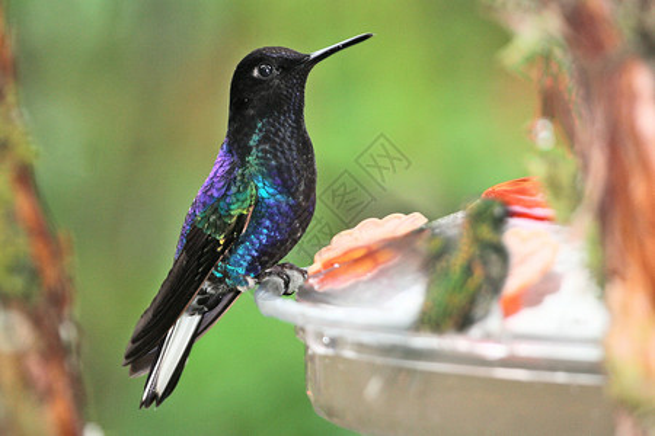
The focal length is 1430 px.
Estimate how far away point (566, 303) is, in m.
0.261
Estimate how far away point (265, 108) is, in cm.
38.5
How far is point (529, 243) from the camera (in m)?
0.272
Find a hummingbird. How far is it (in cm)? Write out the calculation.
Position in the image: (237, 214)
Edge pixels: (147, 406), (354, 37)
Apparent size = √((354 − 147)² + (406 − 37)²) = 423 px
Physical size ≈ 11.3 cm
Depth = focal length × physical size ÷ apparent size = 1430 × 11.3 ÷ 423 = 38.2 cm
